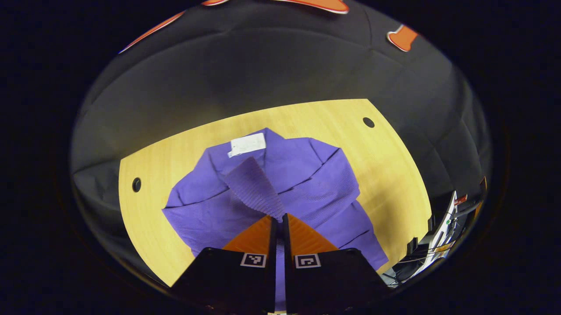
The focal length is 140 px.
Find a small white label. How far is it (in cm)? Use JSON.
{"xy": [248, 143], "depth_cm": 37.2}
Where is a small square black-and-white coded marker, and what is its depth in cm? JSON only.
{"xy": [254, 259], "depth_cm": 6.0}
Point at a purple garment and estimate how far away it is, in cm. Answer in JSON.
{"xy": [304, 165], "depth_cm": 35.2}
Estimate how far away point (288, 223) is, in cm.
12.0
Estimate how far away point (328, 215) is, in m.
0.296
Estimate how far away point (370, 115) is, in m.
0.480
